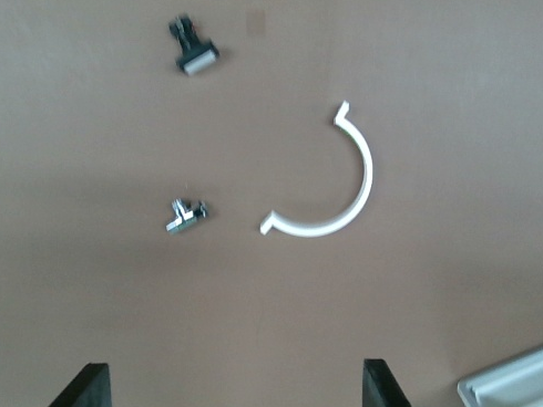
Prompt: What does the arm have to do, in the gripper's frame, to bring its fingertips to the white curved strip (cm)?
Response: 3 centimetres to the right, 1 centimetre up, 40 centimetres forward

